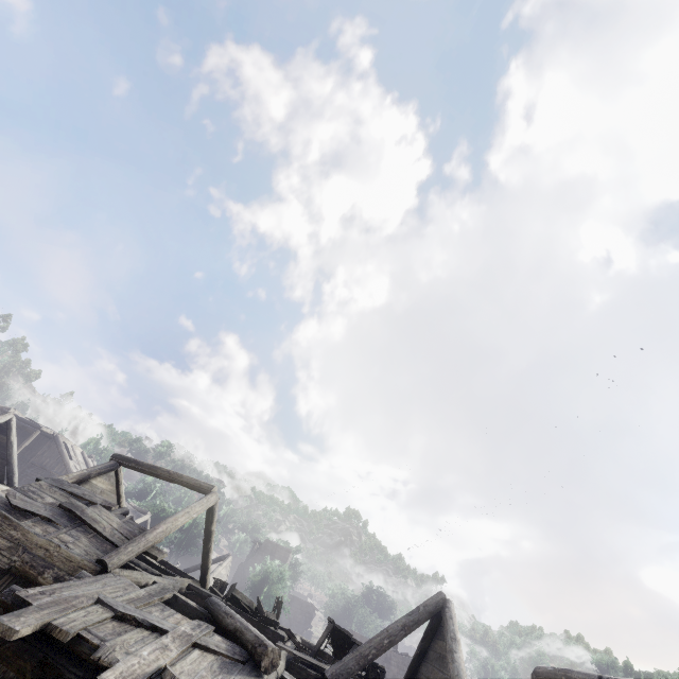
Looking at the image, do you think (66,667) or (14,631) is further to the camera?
(66,667)

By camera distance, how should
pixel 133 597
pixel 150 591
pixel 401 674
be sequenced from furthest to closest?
1. pixel 401 674
2. pixel 150 591
3. pixel 133 597

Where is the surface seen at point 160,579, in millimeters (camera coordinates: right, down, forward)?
(-5768, 7753, 10953)

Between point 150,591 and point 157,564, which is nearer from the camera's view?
point 150,591

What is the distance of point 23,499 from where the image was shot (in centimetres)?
987

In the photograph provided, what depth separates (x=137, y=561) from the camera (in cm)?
1223

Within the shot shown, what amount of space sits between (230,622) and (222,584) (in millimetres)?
7133

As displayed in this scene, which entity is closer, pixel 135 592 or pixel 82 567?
pixel 135 592

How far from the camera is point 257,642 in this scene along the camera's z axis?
24.2 feet

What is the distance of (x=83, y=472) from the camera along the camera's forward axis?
12.9m

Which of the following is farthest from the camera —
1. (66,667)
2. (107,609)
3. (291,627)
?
(291,627)

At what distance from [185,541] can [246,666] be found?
42.7m

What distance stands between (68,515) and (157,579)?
133 inches

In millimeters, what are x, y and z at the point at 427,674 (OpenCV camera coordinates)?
(2874, 10992, 11148)

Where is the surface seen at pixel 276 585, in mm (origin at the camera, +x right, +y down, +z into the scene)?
(-7141, 27785, 38406)

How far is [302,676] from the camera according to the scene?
907 cm

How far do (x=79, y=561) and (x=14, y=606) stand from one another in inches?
107

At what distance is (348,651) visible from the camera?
11.6m

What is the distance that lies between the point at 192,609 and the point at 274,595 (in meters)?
34.6

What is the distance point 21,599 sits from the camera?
19.8ft

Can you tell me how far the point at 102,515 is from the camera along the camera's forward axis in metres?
10.5

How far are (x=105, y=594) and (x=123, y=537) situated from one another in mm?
3059

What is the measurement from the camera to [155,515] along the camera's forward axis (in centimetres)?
3919
